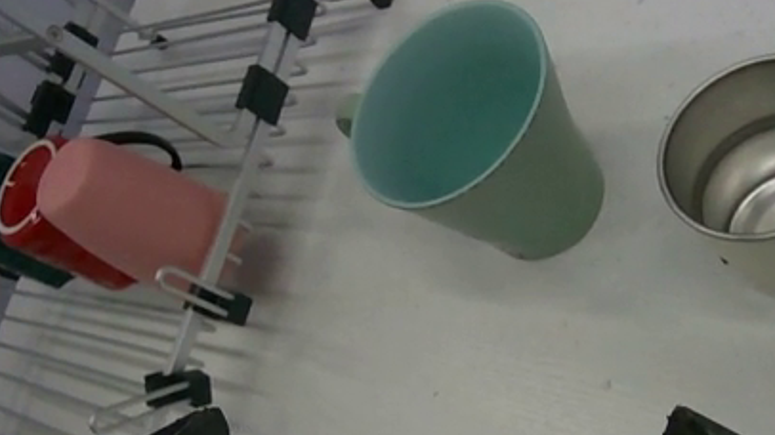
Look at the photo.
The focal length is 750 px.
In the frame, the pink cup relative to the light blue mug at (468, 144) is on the left.
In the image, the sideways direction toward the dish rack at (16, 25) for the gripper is left.
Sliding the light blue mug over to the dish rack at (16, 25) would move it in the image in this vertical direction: up.
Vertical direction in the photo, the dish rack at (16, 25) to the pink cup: down.
